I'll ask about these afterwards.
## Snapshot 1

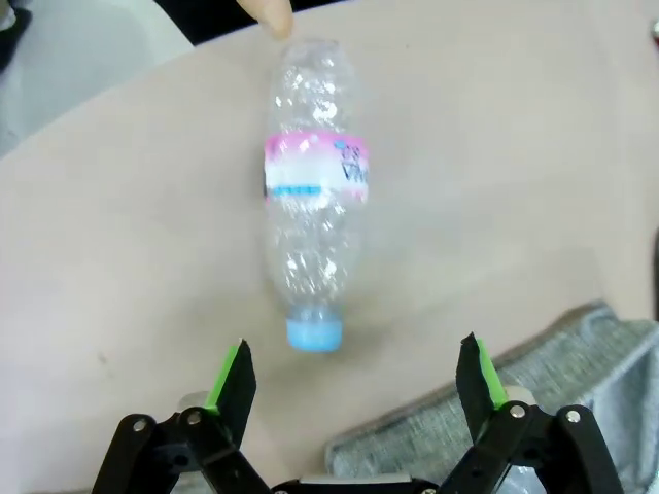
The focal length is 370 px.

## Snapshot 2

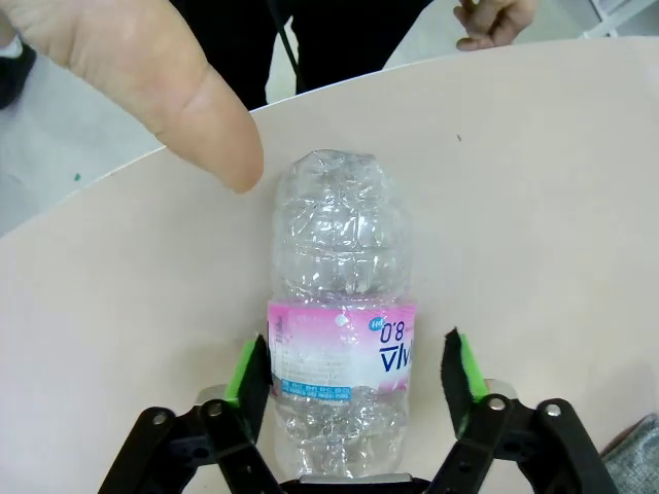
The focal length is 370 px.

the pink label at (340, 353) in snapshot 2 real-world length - 2 in
